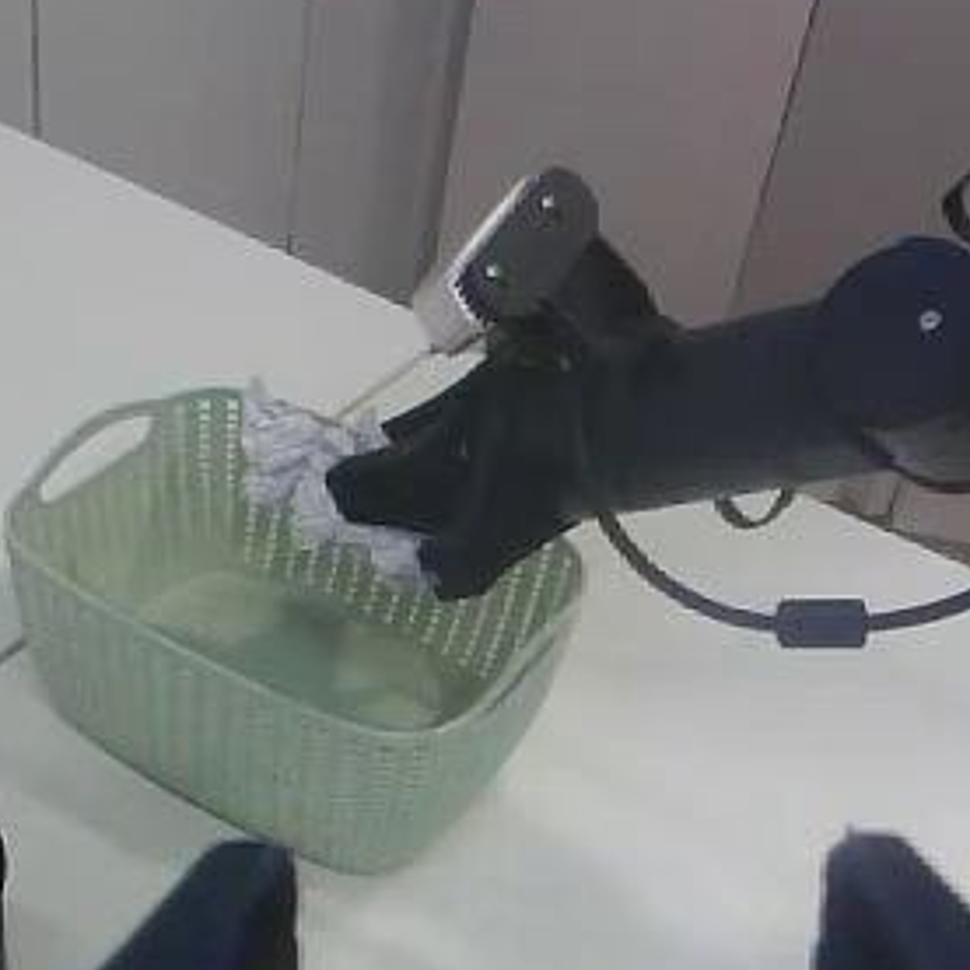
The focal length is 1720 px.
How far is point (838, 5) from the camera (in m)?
1.977
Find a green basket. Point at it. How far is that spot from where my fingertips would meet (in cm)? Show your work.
Where the fingertips would meet: pixel (561, 962), depth: about 12.0 cm
Green basket: pixel (320, 733), depth: about 60.3 cm
Ahead = object depth - fingertip depth = 60.3 - 12.0 = 48.3 cm
Right of the fingertips: about -7.5 cm
Down from the fingertips: about 4.7 cm
Straight-line distance = sqrt(ahead^2 + right^2 + down^2) = sqrt(48.3^2 + (-7.5)^2 + 4.7^2) = 49.1 cm
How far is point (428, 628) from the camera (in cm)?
75.4
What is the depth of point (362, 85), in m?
1.908
